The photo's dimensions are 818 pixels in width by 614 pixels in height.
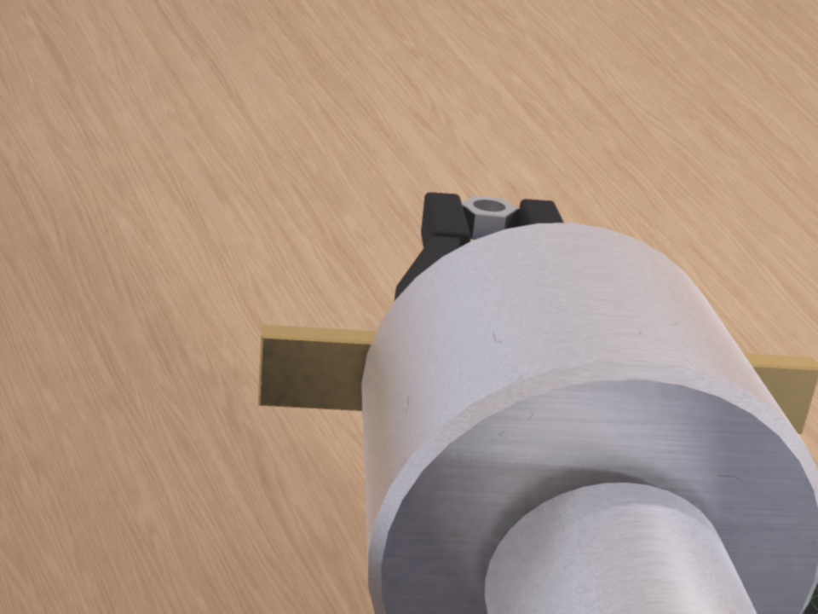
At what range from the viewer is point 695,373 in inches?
7.13

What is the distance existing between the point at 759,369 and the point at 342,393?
0.309 feet

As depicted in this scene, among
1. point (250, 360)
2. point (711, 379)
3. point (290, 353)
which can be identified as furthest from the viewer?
point (250, 360)

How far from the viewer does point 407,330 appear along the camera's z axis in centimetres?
22.2

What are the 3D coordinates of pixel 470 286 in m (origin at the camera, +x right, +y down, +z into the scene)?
(0.012, -0.004, 0.217)

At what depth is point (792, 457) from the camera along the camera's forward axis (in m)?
0.187

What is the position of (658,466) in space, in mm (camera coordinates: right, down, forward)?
(41, 26, 186)

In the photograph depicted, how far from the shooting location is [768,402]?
18.8cm

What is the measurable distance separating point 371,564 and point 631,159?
6.852 ft

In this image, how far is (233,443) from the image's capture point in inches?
68.22

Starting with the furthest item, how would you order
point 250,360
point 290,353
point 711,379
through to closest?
1. point 250,360
2. point 290,353
3. point 711,379

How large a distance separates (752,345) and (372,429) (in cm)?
182.0

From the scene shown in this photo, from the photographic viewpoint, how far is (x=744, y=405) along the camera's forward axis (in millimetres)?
183

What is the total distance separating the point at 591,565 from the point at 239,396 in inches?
65.01

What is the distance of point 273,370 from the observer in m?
0.247

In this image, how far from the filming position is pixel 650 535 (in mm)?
171

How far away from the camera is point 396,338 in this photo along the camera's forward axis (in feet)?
0.736

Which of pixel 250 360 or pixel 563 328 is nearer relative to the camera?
pixel 563 328

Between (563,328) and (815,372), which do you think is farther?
(815,372)

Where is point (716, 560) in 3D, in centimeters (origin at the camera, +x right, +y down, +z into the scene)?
(4.7, 3.9, 17.2)

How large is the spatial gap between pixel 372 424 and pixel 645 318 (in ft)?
0.185

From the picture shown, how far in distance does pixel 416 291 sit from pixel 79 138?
201.9 cm
